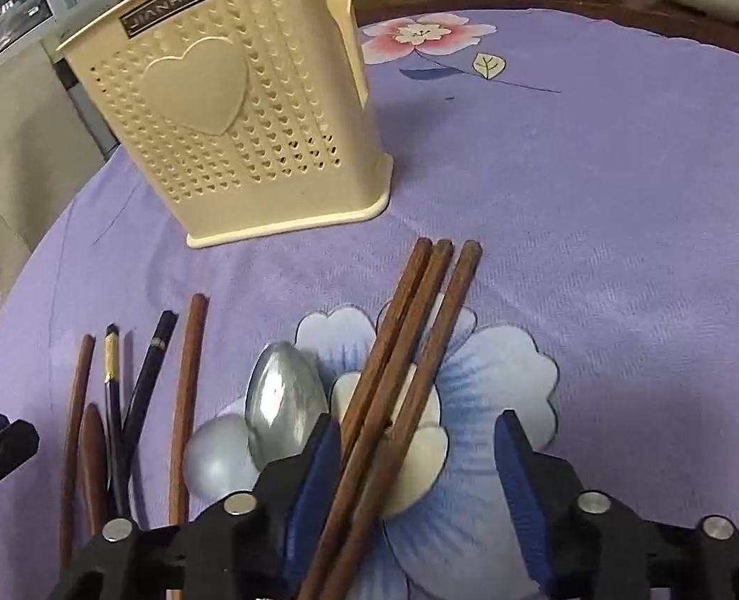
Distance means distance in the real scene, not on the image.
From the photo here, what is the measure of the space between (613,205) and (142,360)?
10.19 inches

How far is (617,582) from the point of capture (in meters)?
0.049

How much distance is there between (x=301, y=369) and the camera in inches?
6.48

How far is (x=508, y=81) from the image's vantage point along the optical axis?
0.981ft

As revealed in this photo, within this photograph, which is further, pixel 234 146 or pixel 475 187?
pixel 475 187

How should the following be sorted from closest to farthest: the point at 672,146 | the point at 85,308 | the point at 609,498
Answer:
the point at 609,498 → the point at 672,146 → the point at 85,308

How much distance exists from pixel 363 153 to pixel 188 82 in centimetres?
9.5

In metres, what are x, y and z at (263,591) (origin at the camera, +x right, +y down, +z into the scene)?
(-0.021, 0.053, 0.066)

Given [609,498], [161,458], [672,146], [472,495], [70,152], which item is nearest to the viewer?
[609,498]

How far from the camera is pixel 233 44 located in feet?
0.508

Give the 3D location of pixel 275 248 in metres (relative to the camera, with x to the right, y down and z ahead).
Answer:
(-0.052, -0.028, 0.237)

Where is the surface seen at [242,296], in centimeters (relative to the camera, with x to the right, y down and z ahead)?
(-6.6, -0.2, 22.0)

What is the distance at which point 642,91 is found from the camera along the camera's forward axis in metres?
0.245

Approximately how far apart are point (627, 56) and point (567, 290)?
283 mm

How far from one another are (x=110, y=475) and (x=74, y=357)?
11.5cm

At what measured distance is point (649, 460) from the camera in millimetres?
112

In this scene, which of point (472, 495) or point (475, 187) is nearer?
point (472, 495)

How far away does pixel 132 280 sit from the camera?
263mm

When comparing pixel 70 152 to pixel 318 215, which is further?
pixel 70 152

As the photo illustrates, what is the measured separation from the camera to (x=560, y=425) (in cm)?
13.2

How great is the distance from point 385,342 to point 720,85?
32.5 centimetres

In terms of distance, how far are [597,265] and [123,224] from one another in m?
0.346

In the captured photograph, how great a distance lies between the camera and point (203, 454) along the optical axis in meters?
0.166
